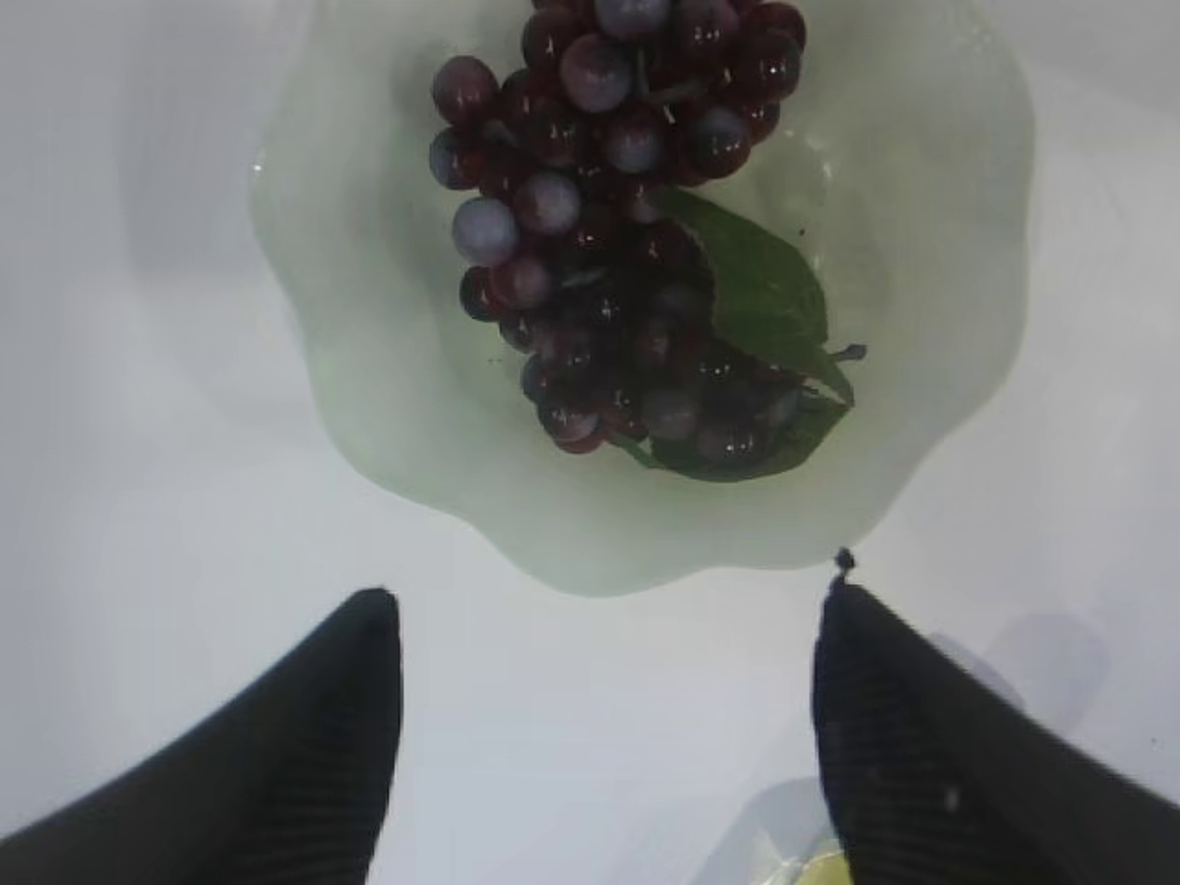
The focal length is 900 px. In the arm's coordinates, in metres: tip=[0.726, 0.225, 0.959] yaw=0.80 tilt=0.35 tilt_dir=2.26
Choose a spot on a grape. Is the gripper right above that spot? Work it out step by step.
Grape: pixel (609, 242)
Spot straight below the gripper: (578, 505)
Gap right in the image ≈ 0.007 m
Gap up in the image ≈ 0.076 m
Image right, in the arm's axes = (cos(yaw), sin(yaw)) = (cos(0.80), sin(0.80)) = (0.697, 0.717)
Image up, in the arm's axes = (-sin(yaw), cos(yaw)) = (-0.717, 0.697)
Move = gap right × image right + gap up × image up = 0.007 × (0.697, 0.717) + 0.076 × (-0.717, 0.697) = (-0.050, 0.058) m
New position = tip + move = (0.726, 0.225) + (-0.050, 0.058) = (0.676, 0.283) m
Length of the move = √((-0.050)² + 0.058²) = 0.077 m
Lined up (within 0.02 m)? 0.077 ≥ 0.02, so no
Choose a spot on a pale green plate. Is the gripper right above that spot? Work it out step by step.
Pale green plate: pixel (922, 222)
Spot straight below the gripper: (578, 505)
Gap right in the image ≈ 0.107 m
Gap up in the image ≈ 0.089 m
Image right, in the arm's axes = (cos(yaw), sin(yaw)) = (cos(0.80), sin(0.80)) = (0.697, 0.717)
Image up, in the arm's axes = (-sin(yaw), cos(yaw)) = (-0.717, 0.697)
Move = gap right × image right + gap up × image up = 0.107 × (0.697, 0.717) + 0.089 × (-0.717, 0.697) = (0.011, 0.139) m
New position = tip + move = (0.726, 0.225) + (0.011, 0.139) = (0.737, 0.364) m
Length of the move = √(0.011² + 0.139²) = 0.139 m
Lined up (within 0.02 m)? 0.139 ≥ 0.02, so no
